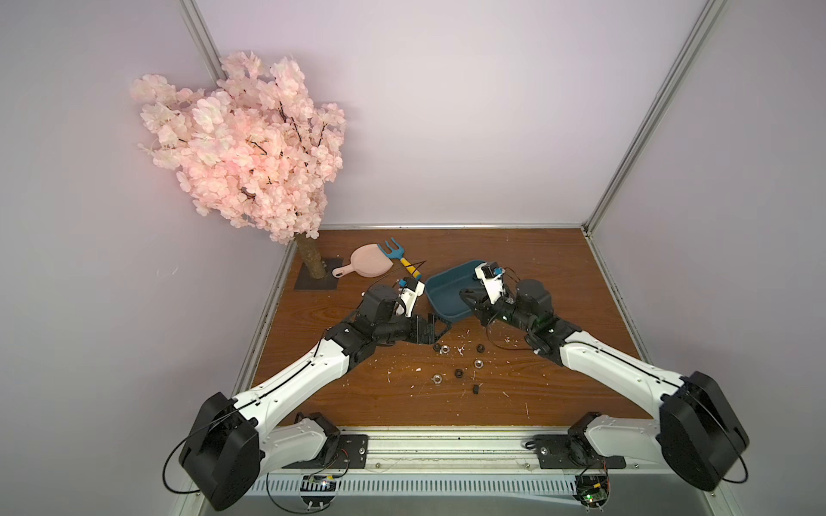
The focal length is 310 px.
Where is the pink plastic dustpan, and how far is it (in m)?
(367, 260), 1.135 m
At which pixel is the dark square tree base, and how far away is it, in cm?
(329, 281), 107.3 cm
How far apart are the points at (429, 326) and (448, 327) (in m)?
0.068
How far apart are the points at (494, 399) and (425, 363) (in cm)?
20.7
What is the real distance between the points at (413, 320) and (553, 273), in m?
0.628
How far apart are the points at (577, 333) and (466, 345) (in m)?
0.387
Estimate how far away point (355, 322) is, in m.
0.633
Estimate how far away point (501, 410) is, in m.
0.809
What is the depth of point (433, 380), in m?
0.851
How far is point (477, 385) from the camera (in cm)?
84.7
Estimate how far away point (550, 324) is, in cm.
64.3
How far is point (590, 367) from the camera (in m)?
0.544
